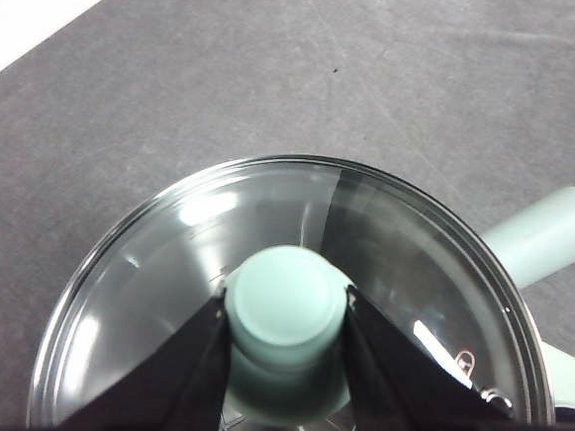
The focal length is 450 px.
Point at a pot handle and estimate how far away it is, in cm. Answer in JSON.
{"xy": [548, 235], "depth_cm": 19.6}
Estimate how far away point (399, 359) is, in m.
0.083
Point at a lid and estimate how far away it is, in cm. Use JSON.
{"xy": [421, 265], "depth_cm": 16.2}
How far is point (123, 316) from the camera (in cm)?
15.6
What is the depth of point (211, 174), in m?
0.182
